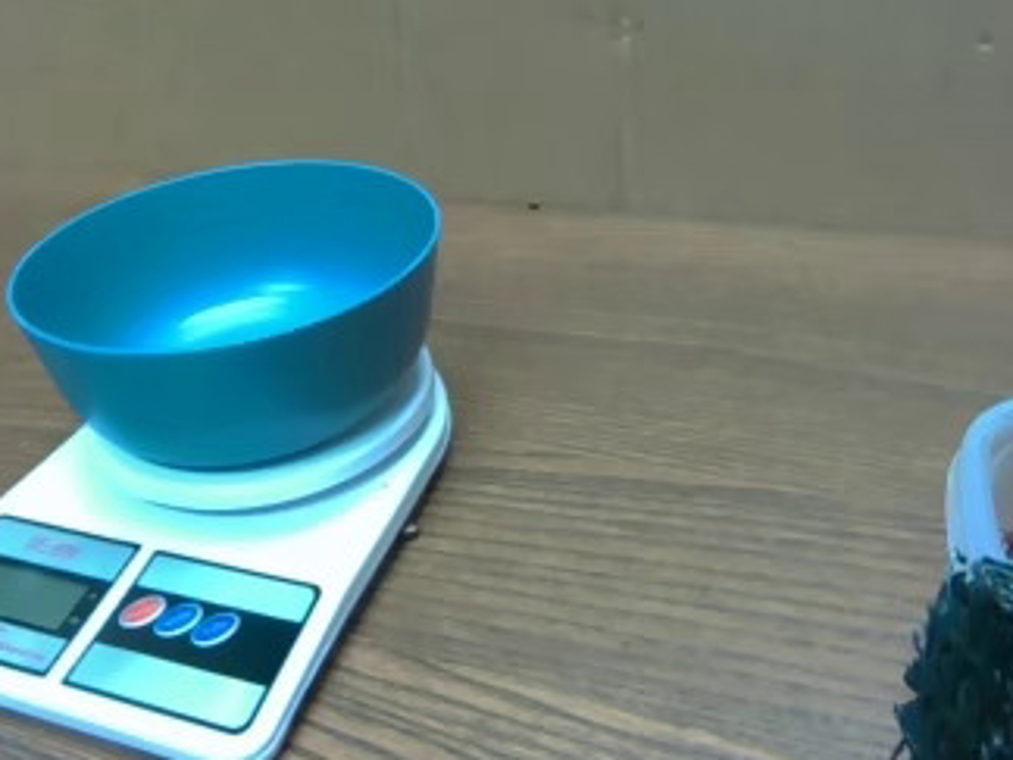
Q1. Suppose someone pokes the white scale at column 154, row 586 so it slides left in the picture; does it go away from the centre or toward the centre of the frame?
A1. away from the centre

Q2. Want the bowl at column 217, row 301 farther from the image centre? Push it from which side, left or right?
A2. right

